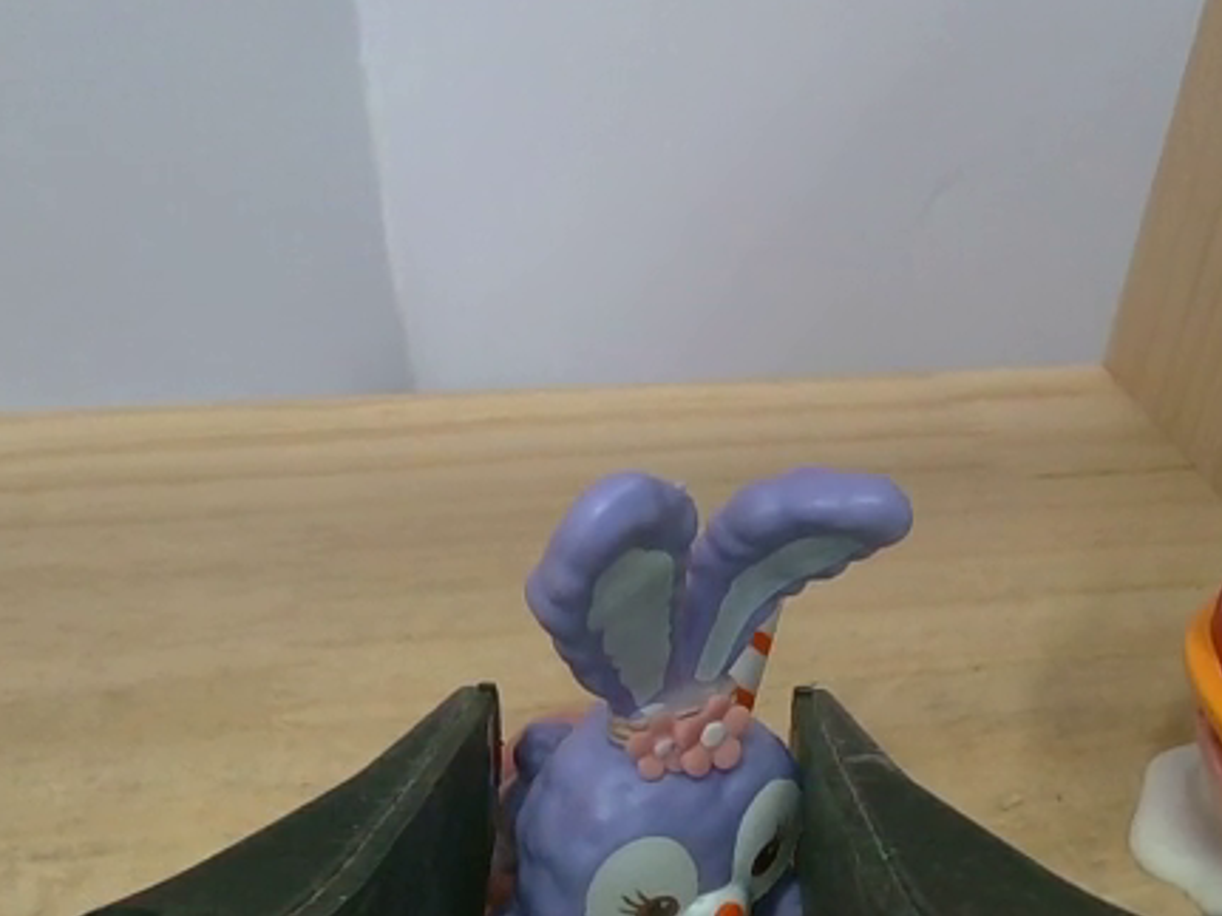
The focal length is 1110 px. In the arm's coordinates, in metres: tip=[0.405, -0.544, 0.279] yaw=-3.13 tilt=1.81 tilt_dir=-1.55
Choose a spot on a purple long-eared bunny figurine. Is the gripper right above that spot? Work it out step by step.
Purple long-eared bunny figurine: at (650, 812)
Going straight down, the gripper lands at: (643, 894)
Gap right in the image ≈ 0.001 m
Gap up in the image ≈ -0.029 m (measured parallel to the ground, though from here the point appears above the landing spot)
Image right, in the arm's axes = (cos(yaw), sin(yaw)) = (cos(-3.13), sin(-3.13)) = (-1.000, -0.012)
Image up, in the arm's axes = (-sin(yaw), cos(yaw)) = (0.012, -1.000)
Move = gap right × image right + gap up × image up = 0.001 × (-1.000, -0.012) + (-0.029) × (0.012, -1.000) = (-0.001, 0.029) m
New position = tip + move = (0.405, -0.544) + (-0.001, 0.029) = (0.404, -0.515) m
Length of the move = √((-0.001)² + 0.029²) = 0.029 m
Lined up (within 0.02 m)? 0.029 ≥ 0.02, so no
